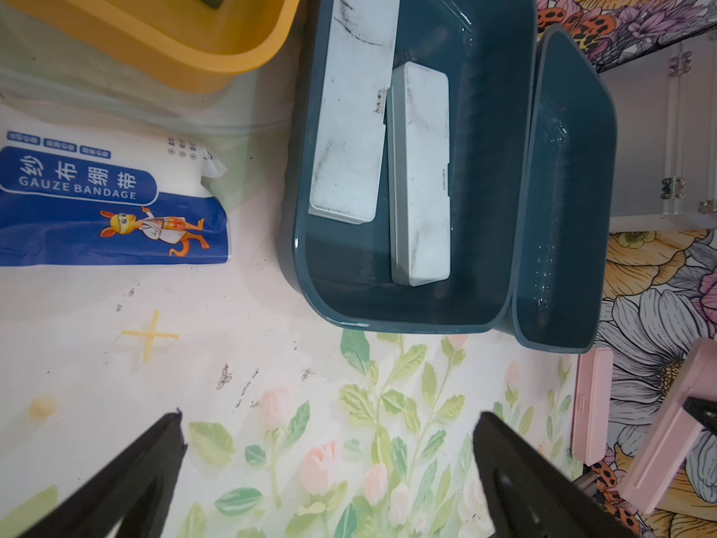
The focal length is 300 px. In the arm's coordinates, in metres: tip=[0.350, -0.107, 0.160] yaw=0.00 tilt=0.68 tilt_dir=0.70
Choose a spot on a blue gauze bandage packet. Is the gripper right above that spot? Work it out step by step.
Blue gauze bandage packet: pixel (29, 191)
Going straight down, the gripper lands at: (226, 325)
Offset right in the image: about -0.094 m
Offset up in the image: about 0.078 m
Image right, in the arm's axes = (cos(yaw), sin(yaw)) = (cos(0.00), sin(0.00)) = (1.000, 0.000)
Image up, in the arm's axes = (-sin(yaw), cos(yaw)) = (0.000, 1.000)
Move = offset right * image right + offset up * image up = -0.094 * (1.000, 0.000) + 0.078 * (0.000, 1.000) = (-0.094, 0.078) m
New position = tip + move = (0.350, -0.107) + (-0.094, 0.078) = (0.256, -0.029) m
Distance to move = sqrt((-0.094)^2 + 0.078^2) = 0.122 m
Lined up (within 0.02 m)? 0.122 >= 0.02, so no
